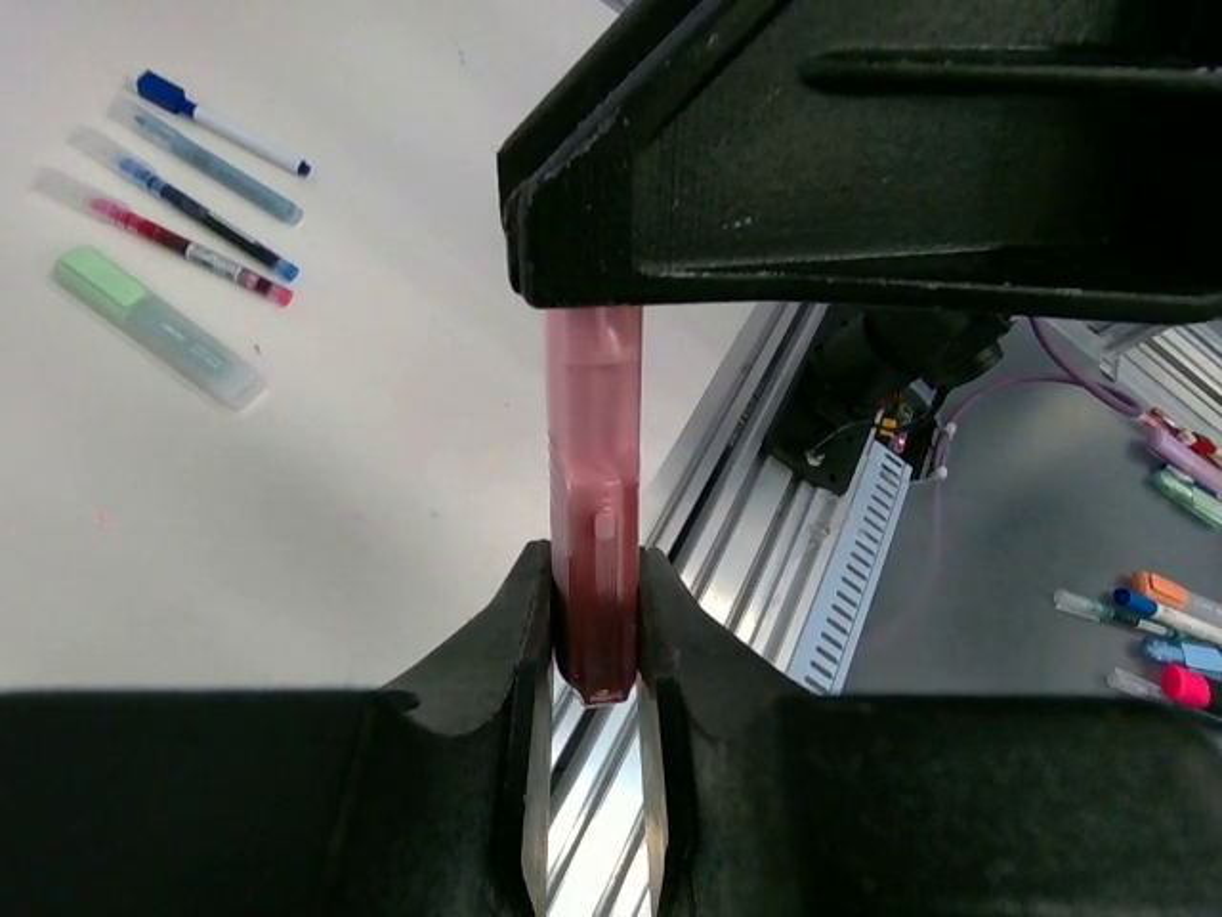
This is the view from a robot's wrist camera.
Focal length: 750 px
<question>width check, the green highlighter located at (86,272) vs 1.7 inches: is it wider
True or false?</question>
<answer>False</answer>
<question>Give me the depth of the green highlighter located at (86,272). Roughly is fine.</question>
<answer>About 15 inches</answer>
